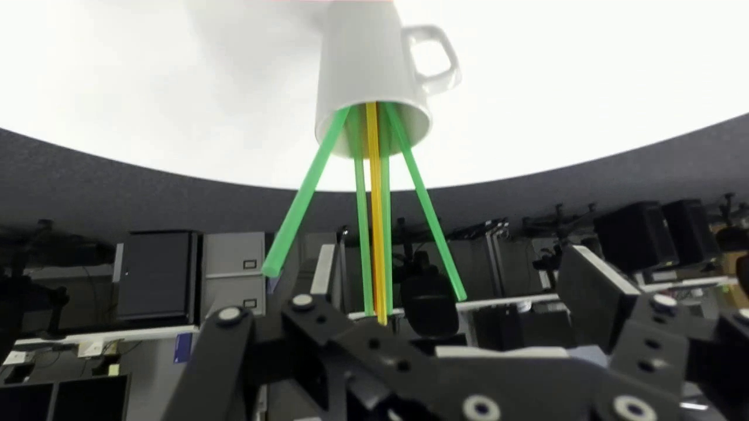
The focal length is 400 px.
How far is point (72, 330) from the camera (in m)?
2.590
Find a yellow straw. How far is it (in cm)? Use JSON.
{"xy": [373, 136], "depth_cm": 32.1}
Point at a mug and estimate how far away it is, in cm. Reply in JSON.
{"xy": [367, 66], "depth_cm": 27.6}
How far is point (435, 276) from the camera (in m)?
3.191
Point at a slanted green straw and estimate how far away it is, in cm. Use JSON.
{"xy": [357, 158], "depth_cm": 33.2}
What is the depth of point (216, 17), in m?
0.320
